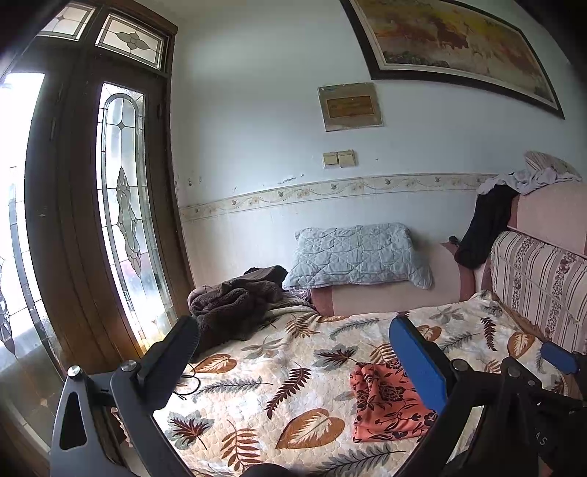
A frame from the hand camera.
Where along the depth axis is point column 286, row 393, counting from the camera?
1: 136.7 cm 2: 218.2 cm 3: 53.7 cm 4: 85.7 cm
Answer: 3
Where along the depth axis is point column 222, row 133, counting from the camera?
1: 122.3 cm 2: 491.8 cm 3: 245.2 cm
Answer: 1
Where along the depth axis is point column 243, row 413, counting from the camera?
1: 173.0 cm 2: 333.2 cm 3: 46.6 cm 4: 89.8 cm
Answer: 3
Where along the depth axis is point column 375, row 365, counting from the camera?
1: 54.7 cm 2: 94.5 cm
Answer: 1
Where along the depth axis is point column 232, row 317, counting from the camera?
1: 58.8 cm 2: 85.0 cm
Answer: 2
